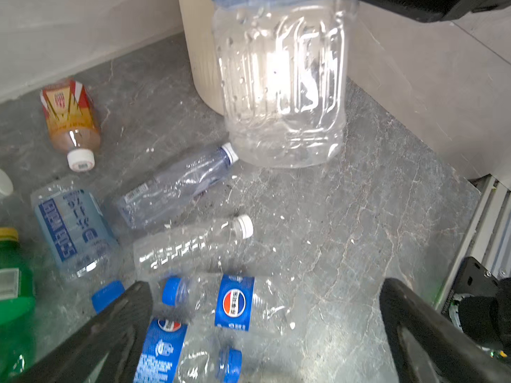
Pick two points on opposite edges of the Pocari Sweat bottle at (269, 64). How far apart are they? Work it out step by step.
Real size ~ 5.6 cm
Edge pixels: (219, 64), (347, 64)
Apparent size = 347 - 219 = 128 px
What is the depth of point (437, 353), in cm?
6.4
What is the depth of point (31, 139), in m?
0.373
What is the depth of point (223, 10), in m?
0.099
